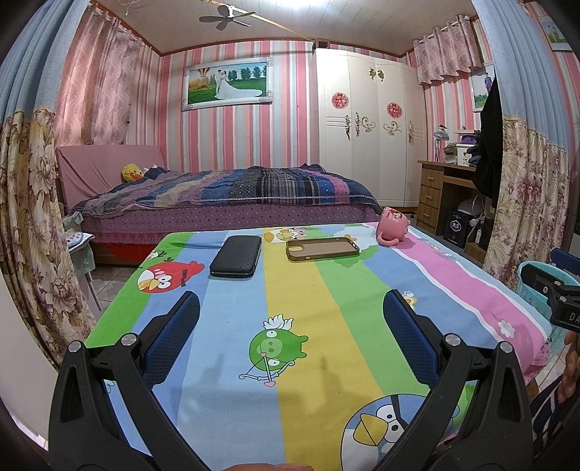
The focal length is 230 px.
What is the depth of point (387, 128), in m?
2.467
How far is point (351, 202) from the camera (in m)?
1.243
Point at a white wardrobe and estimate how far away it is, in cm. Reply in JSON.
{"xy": [367, 121], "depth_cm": 242.9}
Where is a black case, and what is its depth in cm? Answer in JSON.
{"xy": [236, 259], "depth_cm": 41.1}
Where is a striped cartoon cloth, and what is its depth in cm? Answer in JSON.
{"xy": [290, 368], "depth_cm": 20.0}
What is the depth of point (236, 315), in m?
0.281
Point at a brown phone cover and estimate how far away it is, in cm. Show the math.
Pixel: (331, 247)
Opposite edges: (286, 251), (357, 246)
Apparent span = √((357 - 286)² + (251 - 246)²) = 71 px
Actual span ≈ 15.8 cm
Distance from the camera = focal length × actual span / apparent span = 230 × 15.8 / 71 = 51.2 cm
